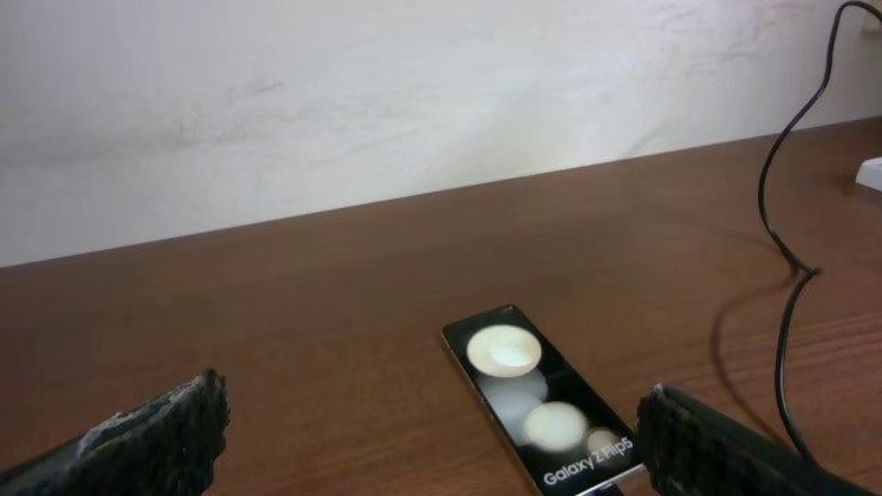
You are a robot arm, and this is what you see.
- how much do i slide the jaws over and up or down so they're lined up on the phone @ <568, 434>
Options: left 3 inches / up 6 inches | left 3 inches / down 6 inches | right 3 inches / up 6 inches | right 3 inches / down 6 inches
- right 3 inches / down 6 inches
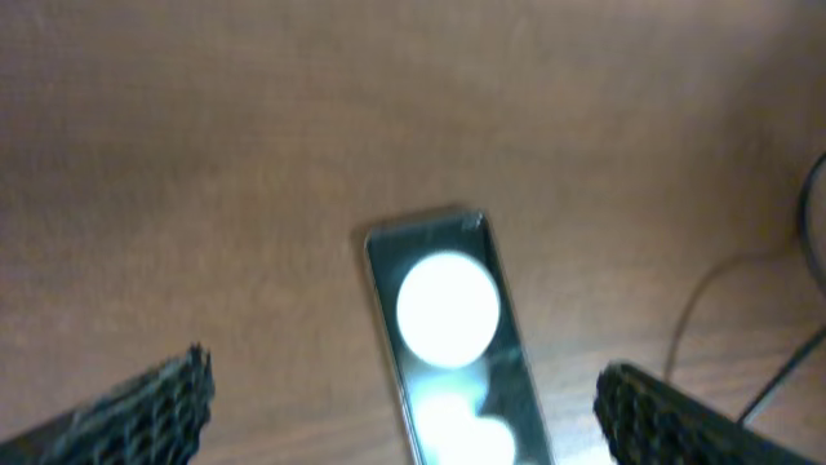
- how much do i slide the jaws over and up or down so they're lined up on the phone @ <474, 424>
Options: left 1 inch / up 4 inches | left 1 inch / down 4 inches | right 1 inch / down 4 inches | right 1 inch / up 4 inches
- right 1 inch / down 4 inches
